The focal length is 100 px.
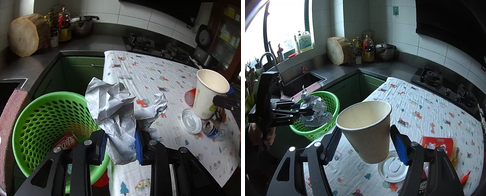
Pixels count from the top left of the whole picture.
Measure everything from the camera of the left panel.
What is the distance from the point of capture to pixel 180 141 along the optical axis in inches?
9.40

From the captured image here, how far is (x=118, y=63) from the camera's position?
46.0cm

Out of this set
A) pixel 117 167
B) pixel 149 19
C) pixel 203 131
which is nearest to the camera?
pixel 117 167

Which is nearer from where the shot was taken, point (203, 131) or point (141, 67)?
point (203, 131)

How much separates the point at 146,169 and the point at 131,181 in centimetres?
4.3

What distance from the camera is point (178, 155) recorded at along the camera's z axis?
0.201ft

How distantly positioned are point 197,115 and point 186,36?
51.54 inches

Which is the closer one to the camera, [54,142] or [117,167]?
[117,167]

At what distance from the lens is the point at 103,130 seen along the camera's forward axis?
0.315 ft

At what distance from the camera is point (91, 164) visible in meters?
0.07

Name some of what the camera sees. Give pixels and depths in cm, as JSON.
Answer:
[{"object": "crumpled grey paper wad", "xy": [112, 109], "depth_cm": 8.9}, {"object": "perforated green plastic basket", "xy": [35, 115], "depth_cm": 23.4}, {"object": "red can", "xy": [67, 141], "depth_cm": 33.7}]

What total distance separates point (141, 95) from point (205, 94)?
219 millimetres

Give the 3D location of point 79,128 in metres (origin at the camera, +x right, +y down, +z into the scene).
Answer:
(-0.161, 0.121, 0.373)

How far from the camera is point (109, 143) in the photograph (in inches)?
3.94

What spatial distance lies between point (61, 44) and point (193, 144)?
90.3 cm

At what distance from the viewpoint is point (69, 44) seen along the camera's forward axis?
597 millimetres

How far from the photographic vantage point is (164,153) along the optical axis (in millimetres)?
63

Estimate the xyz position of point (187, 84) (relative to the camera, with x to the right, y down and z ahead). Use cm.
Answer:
(34.6, -6.7, 45.3)
